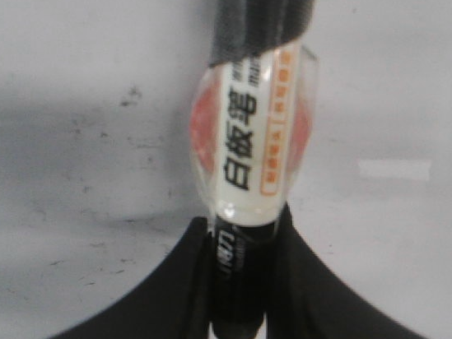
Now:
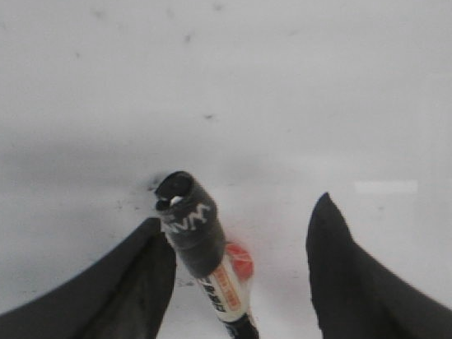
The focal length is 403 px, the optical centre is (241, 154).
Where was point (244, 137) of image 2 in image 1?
hidden
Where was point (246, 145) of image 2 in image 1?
hidden
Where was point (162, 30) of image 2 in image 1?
out of view
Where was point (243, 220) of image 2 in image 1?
hidden
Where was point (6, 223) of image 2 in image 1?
out of view
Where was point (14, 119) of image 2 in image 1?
out of view
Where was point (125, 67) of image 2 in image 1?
out of view
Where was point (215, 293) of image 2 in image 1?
moved
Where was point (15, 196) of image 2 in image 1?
out of view
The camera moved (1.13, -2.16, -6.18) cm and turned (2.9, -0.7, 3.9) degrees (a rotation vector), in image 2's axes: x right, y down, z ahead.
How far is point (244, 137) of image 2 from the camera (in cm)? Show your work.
In image 1: hidden, so can't triangulate
Depth ≈ 16.2 cm
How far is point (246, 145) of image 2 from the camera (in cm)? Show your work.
In image 1: hidden, so can't triangulate
Depth ≈ 16.4 cm
